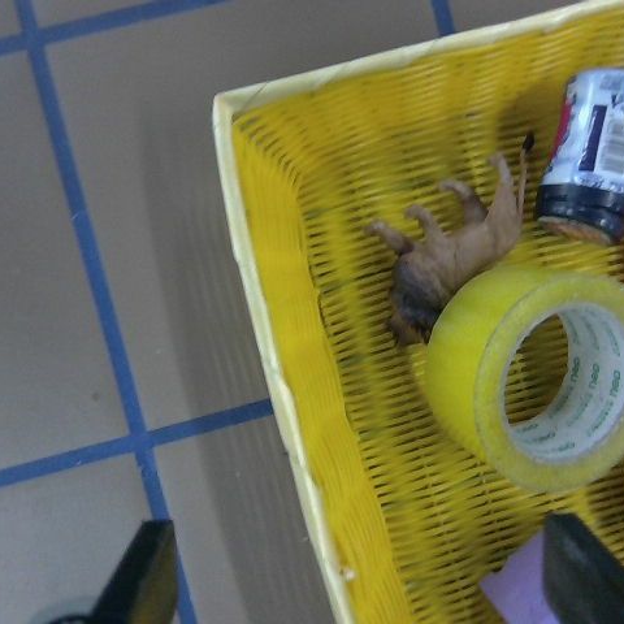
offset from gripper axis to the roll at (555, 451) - Right: 11.4 cm / down: 3.0 cm.
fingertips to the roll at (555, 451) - 19.3 cm.
